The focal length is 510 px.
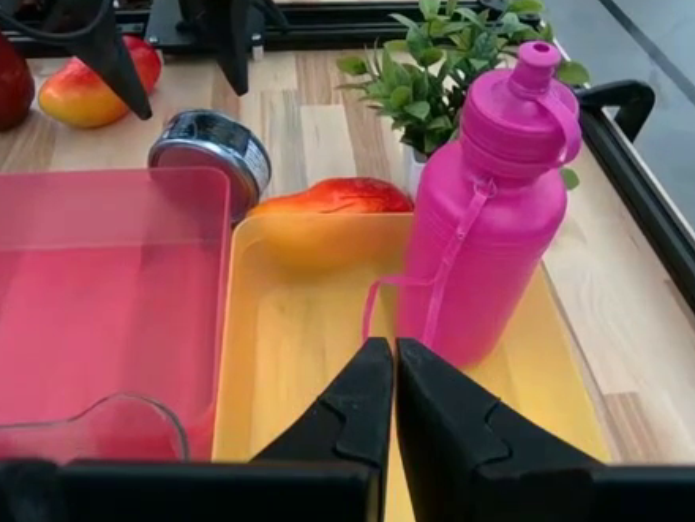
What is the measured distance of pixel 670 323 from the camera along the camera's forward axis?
14.52 inches

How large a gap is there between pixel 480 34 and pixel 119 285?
1.000ft

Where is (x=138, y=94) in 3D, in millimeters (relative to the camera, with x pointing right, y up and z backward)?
(-138, 109, -335)

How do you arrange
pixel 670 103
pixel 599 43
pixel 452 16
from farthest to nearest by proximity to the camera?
pixel 599 43
pixel 670 103
pixel 452 16

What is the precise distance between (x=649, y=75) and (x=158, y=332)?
8.412ft

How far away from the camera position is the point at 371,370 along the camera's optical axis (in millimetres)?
86

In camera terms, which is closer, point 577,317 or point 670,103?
point 577,317

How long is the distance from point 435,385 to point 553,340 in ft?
0.845

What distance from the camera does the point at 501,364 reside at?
13.30 inches

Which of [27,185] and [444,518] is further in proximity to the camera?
[27,185]

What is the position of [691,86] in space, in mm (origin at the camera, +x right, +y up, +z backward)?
(1487, 756, -2222)

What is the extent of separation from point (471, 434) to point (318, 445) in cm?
1.9

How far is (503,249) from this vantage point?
9.74 inches

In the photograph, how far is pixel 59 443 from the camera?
24.3 centimetres

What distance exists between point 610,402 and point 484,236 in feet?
0.562

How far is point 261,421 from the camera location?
31.0cm

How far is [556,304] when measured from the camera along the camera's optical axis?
0.382 metres

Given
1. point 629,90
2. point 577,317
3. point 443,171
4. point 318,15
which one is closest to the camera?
point 443,171

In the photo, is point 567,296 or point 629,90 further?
point 629,90

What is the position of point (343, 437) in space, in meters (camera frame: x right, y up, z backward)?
(-0.001, -0.022, -0.063)

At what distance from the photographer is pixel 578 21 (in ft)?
8.339

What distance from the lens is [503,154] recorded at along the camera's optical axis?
0.716ft

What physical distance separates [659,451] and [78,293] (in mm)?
396
